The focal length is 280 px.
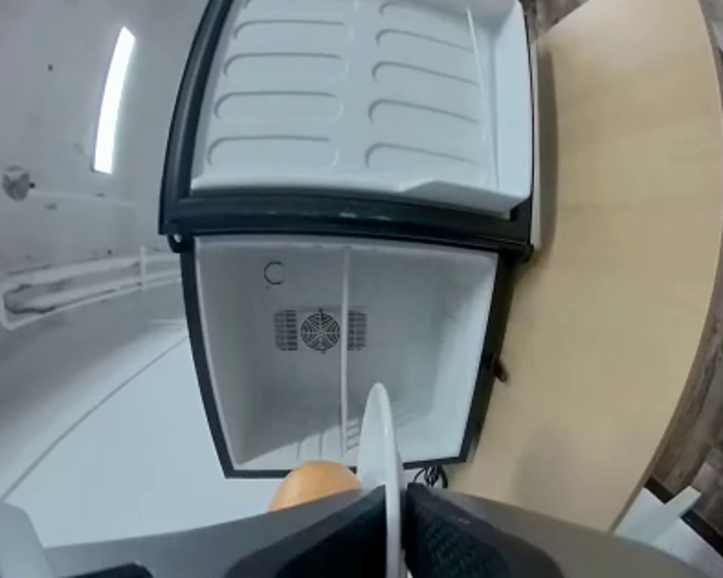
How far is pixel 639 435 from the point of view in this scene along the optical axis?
0.505 feet

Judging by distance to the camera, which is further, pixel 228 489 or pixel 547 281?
pixel 228 489

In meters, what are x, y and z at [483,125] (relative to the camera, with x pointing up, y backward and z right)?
(0.215, -0.319, 0.146)

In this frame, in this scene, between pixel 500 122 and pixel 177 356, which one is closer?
pixel 500 122

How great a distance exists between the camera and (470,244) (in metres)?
0.338

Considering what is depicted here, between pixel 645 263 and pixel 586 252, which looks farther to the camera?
pixel 586 252

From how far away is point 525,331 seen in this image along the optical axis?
1.164ft

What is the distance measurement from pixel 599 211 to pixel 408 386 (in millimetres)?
499

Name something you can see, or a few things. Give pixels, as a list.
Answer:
- food [312, 489]
- plate [380, 432]

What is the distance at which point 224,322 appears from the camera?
40.7cm

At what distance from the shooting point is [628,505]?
0.141 metres

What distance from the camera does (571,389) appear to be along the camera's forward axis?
252mm

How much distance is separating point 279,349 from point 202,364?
217 millimetres

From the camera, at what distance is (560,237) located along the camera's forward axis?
0.992ft

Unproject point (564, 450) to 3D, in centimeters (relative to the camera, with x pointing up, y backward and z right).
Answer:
(-18.9, -24.1, 24.5)

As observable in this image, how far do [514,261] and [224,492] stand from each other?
83.6cm

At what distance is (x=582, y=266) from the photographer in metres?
0.263

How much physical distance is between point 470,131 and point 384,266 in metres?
0.298
